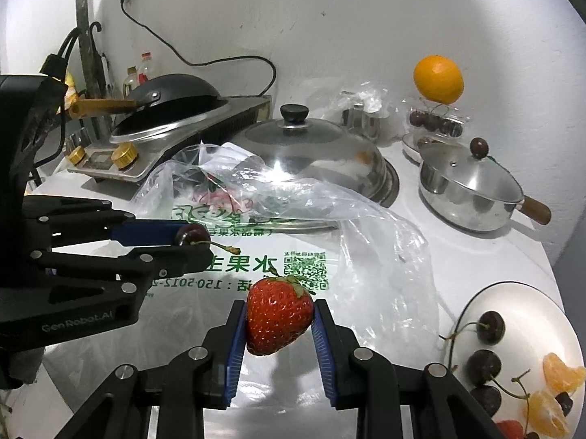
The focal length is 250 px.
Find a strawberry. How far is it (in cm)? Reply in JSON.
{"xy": [279, 305], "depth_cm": 10.5}
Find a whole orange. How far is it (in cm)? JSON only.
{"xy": [437, 75], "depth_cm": 27.8}
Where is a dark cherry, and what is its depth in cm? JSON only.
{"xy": [193, 232], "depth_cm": 15.6}
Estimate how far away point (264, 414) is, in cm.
13.6
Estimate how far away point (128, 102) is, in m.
0.357
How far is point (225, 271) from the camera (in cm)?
23.9
